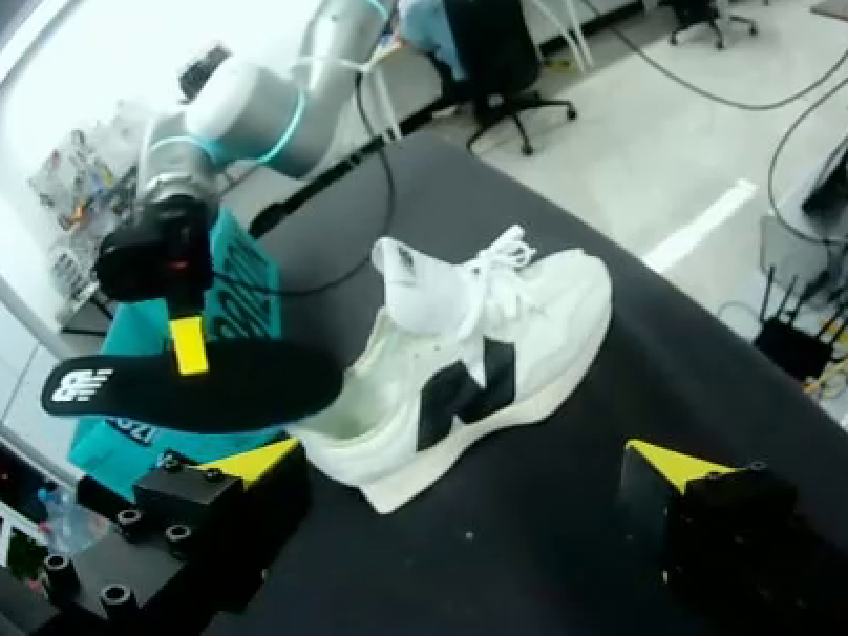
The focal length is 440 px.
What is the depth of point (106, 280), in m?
0.288
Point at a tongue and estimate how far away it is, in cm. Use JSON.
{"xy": [427, 288], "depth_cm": 29.6}
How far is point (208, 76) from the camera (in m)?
2.155
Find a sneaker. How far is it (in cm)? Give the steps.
Position in the image: (477, 349)
Edges: (373, 331), (549, 414)
Size in pixels = sqrt((549 - 373)^2 + (414 - 331)^2) = 195 px
Actual size: about 15.3 cm
Depth = focal length * actual size / size in pixels = 440 * 15.3 / 195 = 34.5 cm
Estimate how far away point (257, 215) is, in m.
3.112
